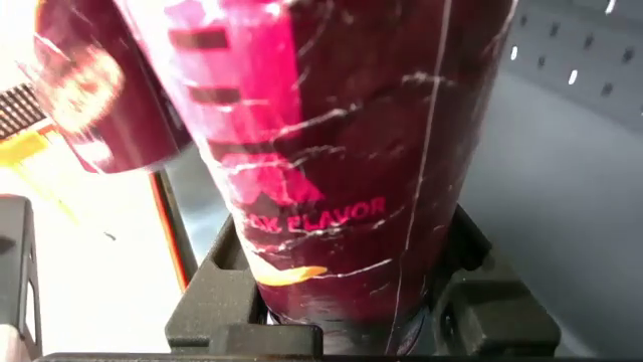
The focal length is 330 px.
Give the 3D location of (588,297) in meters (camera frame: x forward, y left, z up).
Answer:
(0.161, -0.134, -0.058)

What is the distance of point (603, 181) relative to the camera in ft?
0.674

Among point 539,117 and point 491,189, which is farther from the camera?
point 539,117

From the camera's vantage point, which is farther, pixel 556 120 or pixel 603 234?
pixel 556 120

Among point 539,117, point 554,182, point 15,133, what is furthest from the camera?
point 15,133

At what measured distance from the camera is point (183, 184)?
241 millimetres

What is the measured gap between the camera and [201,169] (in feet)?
0.827

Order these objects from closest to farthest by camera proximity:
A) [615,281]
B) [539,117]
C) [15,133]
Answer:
[615,281], [539,117], [15,133]

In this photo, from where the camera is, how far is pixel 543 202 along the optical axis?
202 millimetres

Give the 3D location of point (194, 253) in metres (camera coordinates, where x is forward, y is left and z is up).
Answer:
(0.200, 0.076, -0.045)

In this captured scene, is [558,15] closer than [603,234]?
No

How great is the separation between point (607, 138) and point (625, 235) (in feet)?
0.283

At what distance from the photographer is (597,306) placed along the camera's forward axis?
0.519ft

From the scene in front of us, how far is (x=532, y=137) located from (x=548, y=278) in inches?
4.68

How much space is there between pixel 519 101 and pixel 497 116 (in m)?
0.032

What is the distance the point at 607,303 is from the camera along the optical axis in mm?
159

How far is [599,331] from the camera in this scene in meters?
0.151

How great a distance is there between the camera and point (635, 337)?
148mm

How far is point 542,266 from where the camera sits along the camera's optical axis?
175 mm

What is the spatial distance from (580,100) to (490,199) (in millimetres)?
124

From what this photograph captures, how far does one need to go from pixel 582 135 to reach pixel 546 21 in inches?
3.61

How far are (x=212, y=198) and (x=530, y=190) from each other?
0.212 meters

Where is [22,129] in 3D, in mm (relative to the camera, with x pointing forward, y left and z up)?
(515, 470, 82)
